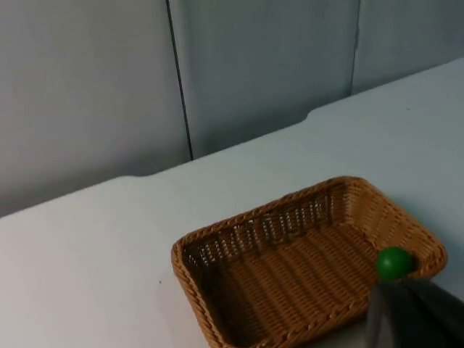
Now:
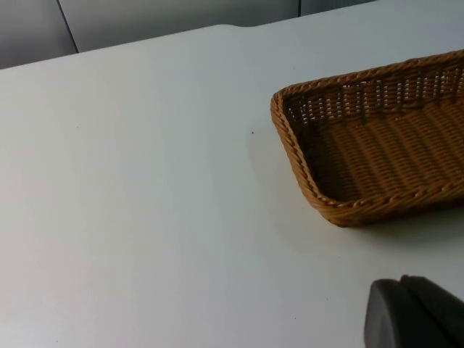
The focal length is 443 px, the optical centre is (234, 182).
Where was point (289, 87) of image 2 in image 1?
[186, 236]
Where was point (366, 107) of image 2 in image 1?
[258, 242]
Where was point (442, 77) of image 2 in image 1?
[316, 206]
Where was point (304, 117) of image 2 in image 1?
[204, 260]
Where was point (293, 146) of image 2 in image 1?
[196, 296]
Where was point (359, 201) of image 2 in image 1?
[260, 344]
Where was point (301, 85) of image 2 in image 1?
[197, 233]
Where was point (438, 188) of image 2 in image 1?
[326, 316]
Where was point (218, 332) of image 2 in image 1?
out of view
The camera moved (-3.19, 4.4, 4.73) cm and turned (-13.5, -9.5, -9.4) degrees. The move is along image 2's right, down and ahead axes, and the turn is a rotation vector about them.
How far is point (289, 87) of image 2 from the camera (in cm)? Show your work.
Match in image 1: (186, 236)
Lens distortion: small
With the camera's turn undone = (186, 236) rotated by (13.5, 9.5, 9.4) degrees = (260, 129)
Shift in y = 129 − 87 = 42 px
Pixels from centre = 129 − 182 = -53 px
Depth = (focal length × move down − pixels from centre × move ahead) / shift = (443 × 4.4 − (-53) × 4.73) / 42 = (1949.2 − (-250.69)) / 42 = 2199.89 / 42 = 52.4 cm
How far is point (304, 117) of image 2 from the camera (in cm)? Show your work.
Match in image 1: (204, 260)
Lens distortion: small
With the camera's turn undone = (204, 260) rotated by (13.5, 9.5, 9.4) degrees = (274, 155)
Shift in y = 155 − 117 = 38 px
Pixels from centre = 155 − 182 = -27 px
Depth = (focal length × move down − pixels from centre × move ahead) / shift = (443 × 4.4 − (-27) × 4.73) / 38 = (1949.2 − (-127.71)) / 38 = 2076.91 / 38 = 54.7 cm
